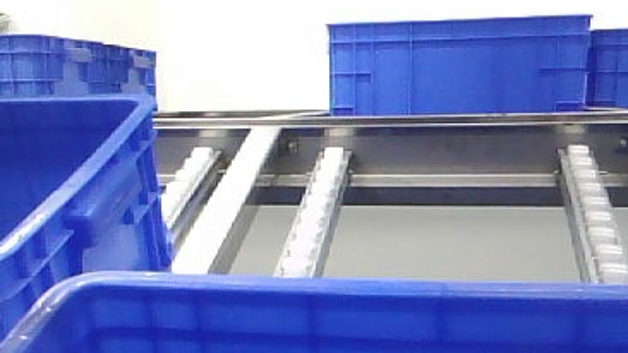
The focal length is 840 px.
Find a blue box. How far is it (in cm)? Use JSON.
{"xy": [501, 64], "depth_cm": 145.4}
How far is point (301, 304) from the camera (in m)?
0.457
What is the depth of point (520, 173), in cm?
110.8
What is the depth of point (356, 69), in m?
1.496
